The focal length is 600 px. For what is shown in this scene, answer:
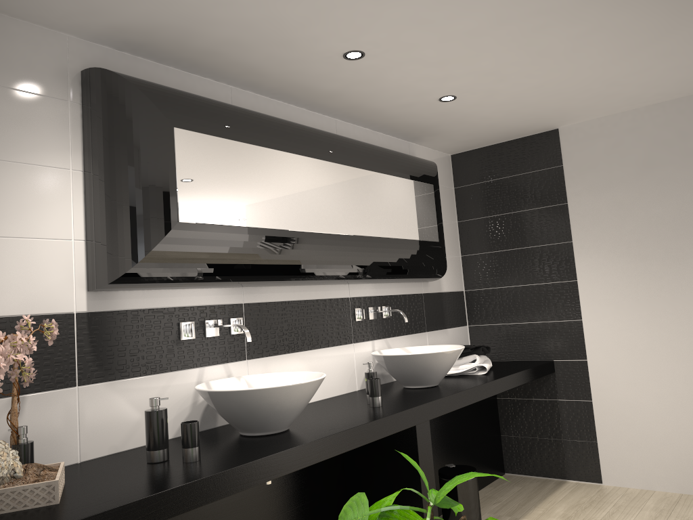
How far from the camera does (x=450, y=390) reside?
10.8 feet

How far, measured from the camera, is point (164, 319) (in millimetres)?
2611

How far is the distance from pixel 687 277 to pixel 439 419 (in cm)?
184

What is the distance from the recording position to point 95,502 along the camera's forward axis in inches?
67.5

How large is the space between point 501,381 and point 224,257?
1953 millimetres

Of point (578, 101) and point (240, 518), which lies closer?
point (240, 518)

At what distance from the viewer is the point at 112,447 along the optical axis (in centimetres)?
235

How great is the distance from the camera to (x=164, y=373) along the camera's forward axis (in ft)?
8.46

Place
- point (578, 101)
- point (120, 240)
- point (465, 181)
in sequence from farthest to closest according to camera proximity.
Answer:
point (465, 181) → point (578, 101) → point (120, 240)

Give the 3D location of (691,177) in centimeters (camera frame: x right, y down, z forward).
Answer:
(222, -41, 386)

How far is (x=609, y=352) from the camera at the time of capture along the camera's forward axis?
162 inches

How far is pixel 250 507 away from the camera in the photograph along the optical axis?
103 inches

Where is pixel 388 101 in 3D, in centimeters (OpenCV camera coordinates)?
(25, -82, 354)

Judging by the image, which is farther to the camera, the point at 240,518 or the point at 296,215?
the point at 296,215

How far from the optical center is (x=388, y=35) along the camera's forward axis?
2678 mm

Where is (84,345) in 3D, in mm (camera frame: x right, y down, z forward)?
(-1012, 406, 2315)

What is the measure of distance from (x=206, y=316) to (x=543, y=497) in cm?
264

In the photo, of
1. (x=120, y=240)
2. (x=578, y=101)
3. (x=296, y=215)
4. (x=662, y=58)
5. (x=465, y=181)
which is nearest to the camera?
(x=120, y=240)

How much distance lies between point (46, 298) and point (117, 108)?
2.54 feet

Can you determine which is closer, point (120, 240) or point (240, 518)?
point (120, 240)

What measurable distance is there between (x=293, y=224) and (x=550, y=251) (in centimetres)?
228

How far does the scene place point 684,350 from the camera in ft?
12.6

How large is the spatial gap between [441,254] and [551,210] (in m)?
0.97
